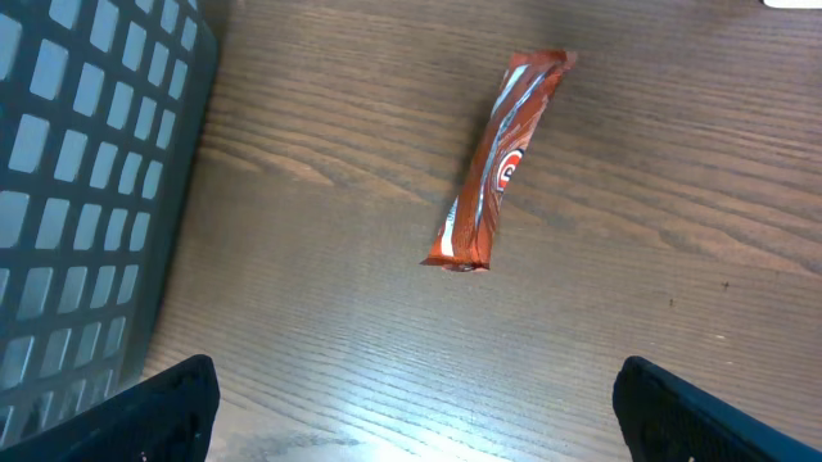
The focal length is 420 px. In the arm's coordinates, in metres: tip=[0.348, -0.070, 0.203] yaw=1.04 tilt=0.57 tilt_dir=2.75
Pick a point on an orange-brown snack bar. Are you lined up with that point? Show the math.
Orange-brown snack bar: pixel (460, 249)
Spot straight below the gripper: (437, 310)
Error right in the picture ~ 0.016 m
Error up in the picture ~ 0.042 m
Picture right, in the arm's axes = (cos(yaw), sin(yaw)) = (cos(1.04), sin(1.04)) = (0.506, 0.862)
Picture up, in the arm's axes = (-sin(yaw), cos(yaw)) = (-0.862, 0.506)
Move = error right * picture right + error up * picture up = 0.016 * (0.506, 0.862) + 0.042 * (-0.862, 0.506) = (-0.028, 0.035) m
Goal = tip + move = (0.348, -0.070) + (-0.028, 0.035) = (0.320, -0.035) m
Distance to move = sqrt((-0.028)**2 + 0.035**2) = 0.045 m
Lined up (within 0.02 m)? 0.045 >= 0.02, so no
